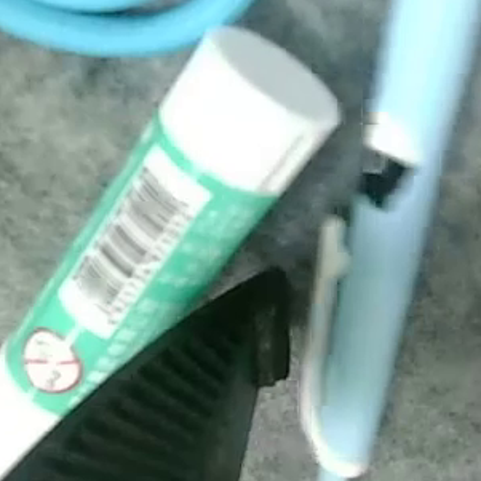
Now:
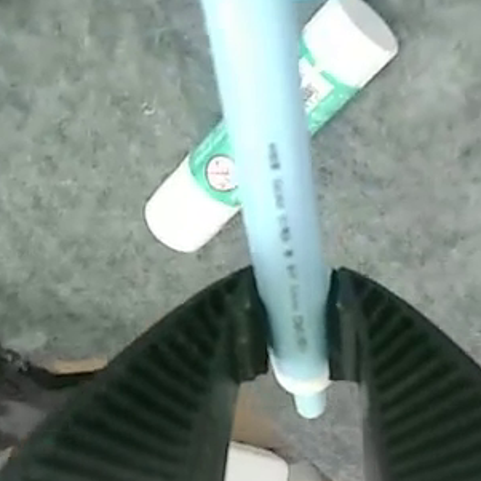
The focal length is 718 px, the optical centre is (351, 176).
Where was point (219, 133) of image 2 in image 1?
[52, 303]
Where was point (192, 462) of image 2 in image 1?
on the gripper
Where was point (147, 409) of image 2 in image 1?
on the gripper
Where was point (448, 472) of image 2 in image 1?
on the gripper
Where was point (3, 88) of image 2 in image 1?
out of view
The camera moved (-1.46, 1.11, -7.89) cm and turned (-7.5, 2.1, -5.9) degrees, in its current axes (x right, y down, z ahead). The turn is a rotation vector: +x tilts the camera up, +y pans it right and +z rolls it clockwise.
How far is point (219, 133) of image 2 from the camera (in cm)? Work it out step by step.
Same point in image 1: (52, 303)
Lens distortion: small
Corrected for the turn = (52, 303) rotated by (7.5, -2.1, 5.9) degrees = (18, 176)
Shift in x = 18 - 219 = -201 px
Pixels from centre = 18 - 351 = -333 px
Depth = (focal length * move right - pixels from centre * move ahead) / shift = (718 * (-1.46) - (-333) * (-7.89)) / (-201) = (-1048.28 - 2627.37) / (-201) = -3675.65 / (-201) = 18.3 cm
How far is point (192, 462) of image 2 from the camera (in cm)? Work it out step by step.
Same point in image 1: it moves with the camera, so can't triangulate
Estimated depth ≈ 8.7 cm
